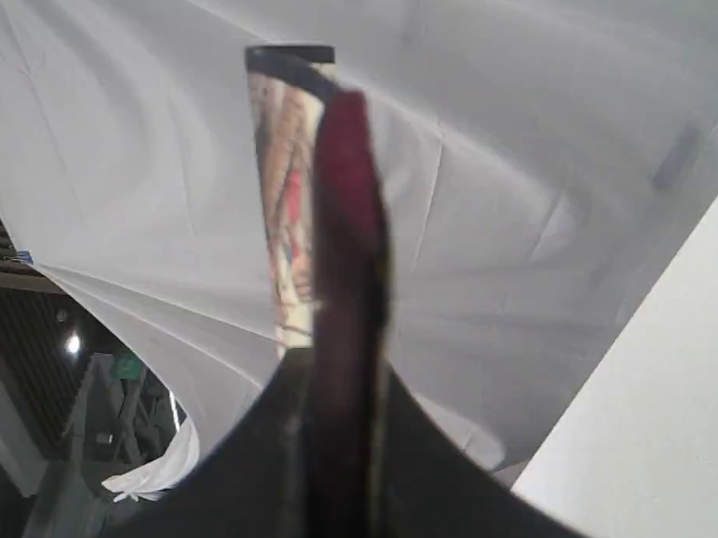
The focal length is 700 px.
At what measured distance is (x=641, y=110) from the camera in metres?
1.16

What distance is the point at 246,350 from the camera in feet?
6.97

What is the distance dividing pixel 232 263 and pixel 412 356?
0.57m

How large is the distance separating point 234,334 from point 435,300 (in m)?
0.65

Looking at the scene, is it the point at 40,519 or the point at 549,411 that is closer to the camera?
the point at 549,411

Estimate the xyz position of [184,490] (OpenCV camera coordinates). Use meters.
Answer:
(-0.018, 0.023, 0.073)

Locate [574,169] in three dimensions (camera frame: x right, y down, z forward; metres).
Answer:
(0.395, -0.183, 1.311)

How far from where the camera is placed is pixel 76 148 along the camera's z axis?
1.48m

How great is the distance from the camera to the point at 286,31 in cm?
114.8

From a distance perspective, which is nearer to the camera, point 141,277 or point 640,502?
point 640,502

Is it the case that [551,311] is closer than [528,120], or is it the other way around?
[528,120]

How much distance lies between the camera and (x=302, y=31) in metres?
1.14

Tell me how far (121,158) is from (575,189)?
36.73 inches

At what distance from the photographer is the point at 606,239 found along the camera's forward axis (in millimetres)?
1462

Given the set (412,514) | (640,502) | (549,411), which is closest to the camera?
(412,514)

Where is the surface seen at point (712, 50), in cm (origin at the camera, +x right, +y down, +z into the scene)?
(51.0, -31.7, 103.5)

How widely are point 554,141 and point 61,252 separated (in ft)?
4.21

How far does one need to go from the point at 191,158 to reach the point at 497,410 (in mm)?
1225

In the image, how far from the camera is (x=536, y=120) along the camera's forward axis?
1222 millimetres

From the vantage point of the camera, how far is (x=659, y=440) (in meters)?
0.41

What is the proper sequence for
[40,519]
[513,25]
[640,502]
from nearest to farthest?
[640,502], [513,25], [40,519]

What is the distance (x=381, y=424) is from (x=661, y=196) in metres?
1.37

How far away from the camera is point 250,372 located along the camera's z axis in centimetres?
224.6
